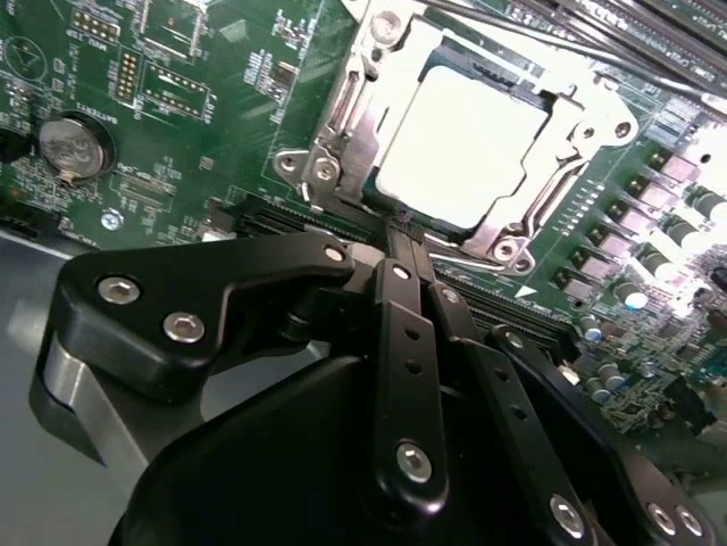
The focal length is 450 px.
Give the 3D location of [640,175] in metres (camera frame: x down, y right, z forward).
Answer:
(-0.032, 0.094, 0.151)

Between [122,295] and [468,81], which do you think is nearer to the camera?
[122,295]

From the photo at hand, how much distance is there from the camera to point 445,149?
141 mm

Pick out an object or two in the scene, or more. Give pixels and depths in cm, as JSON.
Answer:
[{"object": "green motherboard", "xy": [170, 125], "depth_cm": 14.7}, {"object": "cpu cover", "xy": [341, 113], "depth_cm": 13.7}]

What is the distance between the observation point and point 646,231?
0.161 meters

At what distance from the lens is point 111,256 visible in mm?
78

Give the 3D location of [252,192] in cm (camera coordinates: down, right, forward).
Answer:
(-2.7, -3.9, 15.8)

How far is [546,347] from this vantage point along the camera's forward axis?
0.186 metres

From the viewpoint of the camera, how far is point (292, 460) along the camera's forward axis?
0.065 metres

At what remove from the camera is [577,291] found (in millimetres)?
170

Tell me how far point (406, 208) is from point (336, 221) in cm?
2.5

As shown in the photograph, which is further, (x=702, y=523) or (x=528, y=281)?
(x=528, y=281)

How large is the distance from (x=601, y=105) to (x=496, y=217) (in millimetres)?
46

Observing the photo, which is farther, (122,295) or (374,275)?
(374,275)

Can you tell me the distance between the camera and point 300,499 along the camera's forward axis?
6.0 centimetres

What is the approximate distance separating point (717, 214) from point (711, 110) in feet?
0.114

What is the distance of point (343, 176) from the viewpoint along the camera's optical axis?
14.7 centimetres

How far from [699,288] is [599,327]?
0.040 metres
